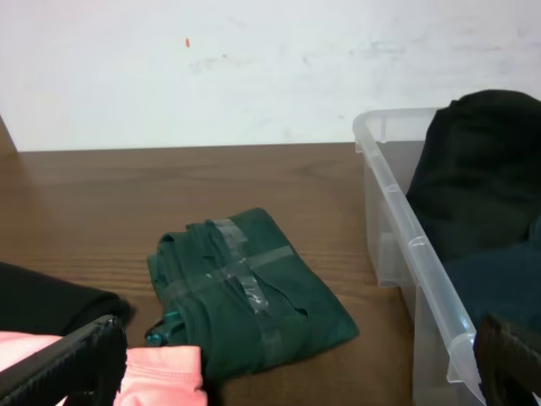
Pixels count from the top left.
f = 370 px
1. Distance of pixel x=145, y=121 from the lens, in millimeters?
about 626 millimeters
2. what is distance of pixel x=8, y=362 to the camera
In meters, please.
about 0.229 meters
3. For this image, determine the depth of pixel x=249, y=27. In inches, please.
about 20.7 inches
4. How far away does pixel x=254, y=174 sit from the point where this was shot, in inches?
about 21.1 inches
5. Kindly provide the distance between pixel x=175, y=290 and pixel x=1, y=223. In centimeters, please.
about 33.4 centimeters
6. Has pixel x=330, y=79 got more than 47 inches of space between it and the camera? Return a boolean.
false
